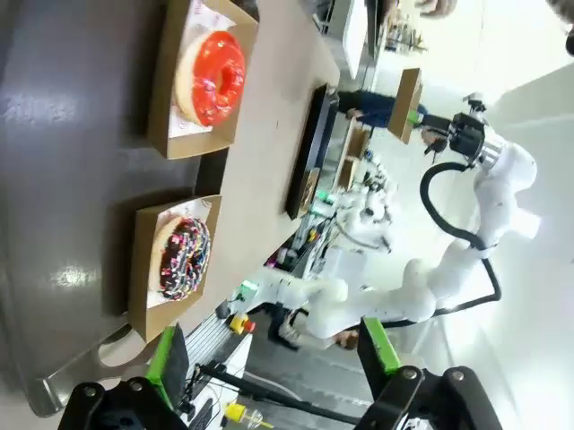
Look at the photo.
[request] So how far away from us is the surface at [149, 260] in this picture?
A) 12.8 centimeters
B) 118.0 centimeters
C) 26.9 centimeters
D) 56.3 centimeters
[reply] C) 26.9 centimeters
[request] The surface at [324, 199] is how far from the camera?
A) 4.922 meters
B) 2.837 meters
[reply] B) 2.837 meters
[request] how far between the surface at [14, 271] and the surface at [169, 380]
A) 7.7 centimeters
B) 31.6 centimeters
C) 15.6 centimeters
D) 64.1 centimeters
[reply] C) 15.6 centimeters
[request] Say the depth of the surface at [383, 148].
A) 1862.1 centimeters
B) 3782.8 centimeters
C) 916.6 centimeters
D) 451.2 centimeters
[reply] D) 451.2 centimeters
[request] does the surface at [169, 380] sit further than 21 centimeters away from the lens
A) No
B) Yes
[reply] A) No
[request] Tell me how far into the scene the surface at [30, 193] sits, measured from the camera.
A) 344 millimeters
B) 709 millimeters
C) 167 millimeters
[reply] C) 167 millimeters
